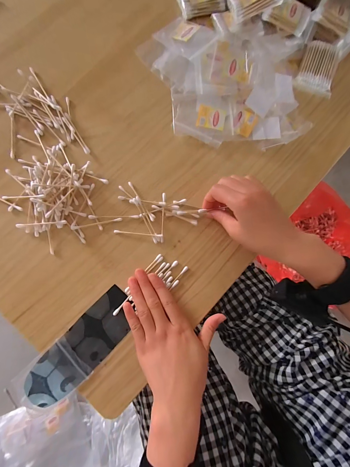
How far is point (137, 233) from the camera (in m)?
0.31
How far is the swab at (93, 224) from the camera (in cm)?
30.4
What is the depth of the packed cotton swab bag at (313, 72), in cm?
36.6
